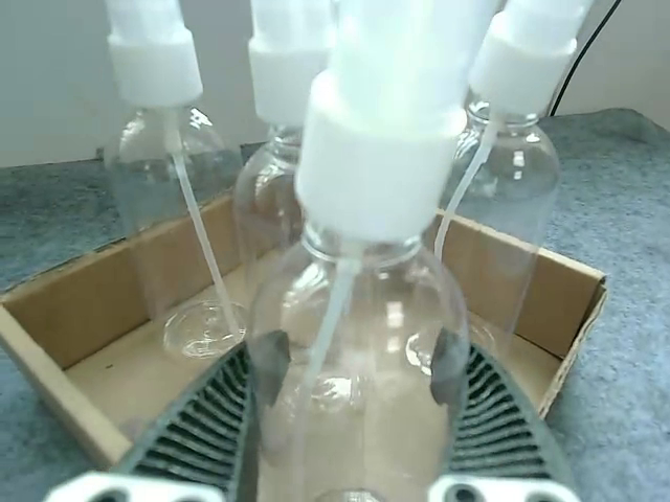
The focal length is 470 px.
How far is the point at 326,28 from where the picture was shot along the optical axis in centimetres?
9.7

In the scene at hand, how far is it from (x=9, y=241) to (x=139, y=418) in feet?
0.475

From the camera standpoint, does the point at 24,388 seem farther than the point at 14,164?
No

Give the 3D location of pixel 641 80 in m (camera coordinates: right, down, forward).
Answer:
(0.280, -0.164, 0.450)

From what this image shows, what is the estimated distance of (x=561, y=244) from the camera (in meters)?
0.256

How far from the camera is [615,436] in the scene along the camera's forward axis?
0.166 metres

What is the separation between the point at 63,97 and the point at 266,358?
12.25 inches

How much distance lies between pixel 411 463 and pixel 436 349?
22 mm

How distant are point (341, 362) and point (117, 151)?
0.101m

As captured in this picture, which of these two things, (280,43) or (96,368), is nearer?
(280,43)

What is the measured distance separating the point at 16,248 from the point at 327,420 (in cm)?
22.7

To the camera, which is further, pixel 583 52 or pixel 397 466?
pixel 583 52

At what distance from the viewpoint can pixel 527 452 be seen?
7.8 cm

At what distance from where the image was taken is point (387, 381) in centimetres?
8.5

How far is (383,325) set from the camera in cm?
8.3

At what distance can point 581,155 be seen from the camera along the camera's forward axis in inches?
13.44

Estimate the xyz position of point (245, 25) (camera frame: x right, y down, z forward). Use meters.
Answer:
(-0.069, -0.154, 0.323)

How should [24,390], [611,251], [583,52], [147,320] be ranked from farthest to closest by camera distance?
[583,52], [611,251], [147,320], [24,390]

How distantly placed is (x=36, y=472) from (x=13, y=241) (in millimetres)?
142

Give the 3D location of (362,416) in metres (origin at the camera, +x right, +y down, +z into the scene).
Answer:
(0.003, 0.030, 0.087)

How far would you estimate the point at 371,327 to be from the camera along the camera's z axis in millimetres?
83

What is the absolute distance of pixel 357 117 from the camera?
65mm

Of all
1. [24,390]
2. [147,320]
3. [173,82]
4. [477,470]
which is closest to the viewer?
[477,470]
